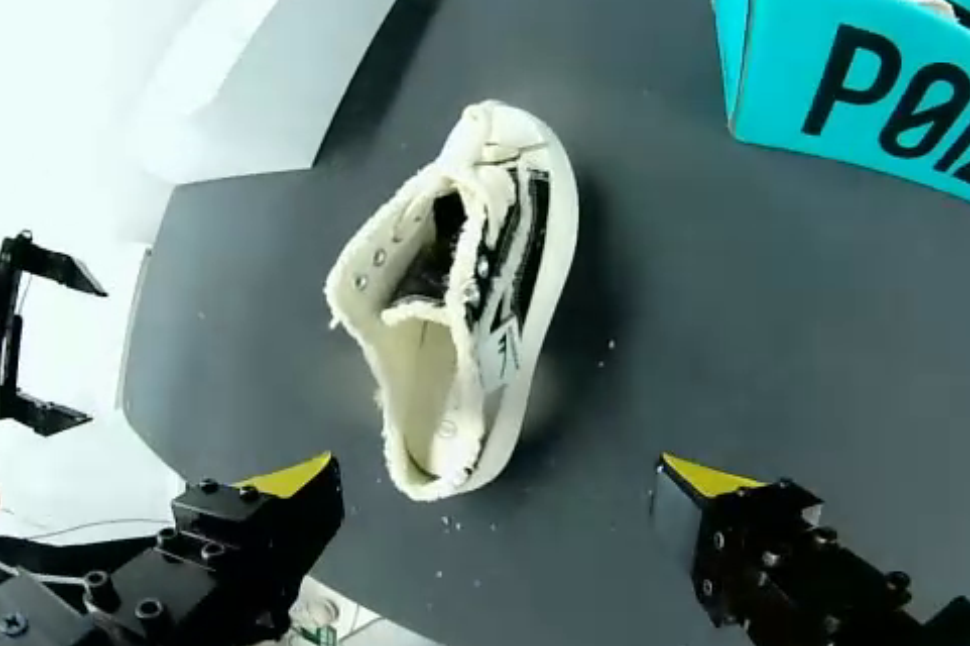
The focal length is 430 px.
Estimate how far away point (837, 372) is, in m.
0.20
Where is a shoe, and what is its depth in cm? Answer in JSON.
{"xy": [456, 299], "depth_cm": 18.6}
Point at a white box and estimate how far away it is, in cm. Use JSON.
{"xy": [265, 49], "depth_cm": 29.5}
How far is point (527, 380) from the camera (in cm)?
26.3
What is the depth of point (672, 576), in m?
0.21
